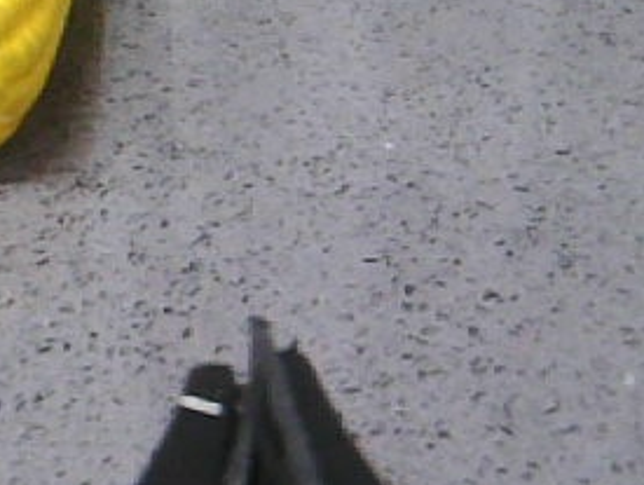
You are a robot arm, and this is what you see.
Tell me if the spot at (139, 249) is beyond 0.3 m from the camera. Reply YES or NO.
NO
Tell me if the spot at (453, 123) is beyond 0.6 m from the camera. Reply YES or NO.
NO
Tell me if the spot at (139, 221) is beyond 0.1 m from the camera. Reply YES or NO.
YES
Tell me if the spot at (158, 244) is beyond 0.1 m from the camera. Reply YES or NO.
YES
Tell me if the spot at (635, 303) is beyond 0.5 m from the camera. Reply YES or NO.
NO
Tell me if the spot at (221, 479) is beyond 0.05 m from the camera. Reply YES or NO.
YES
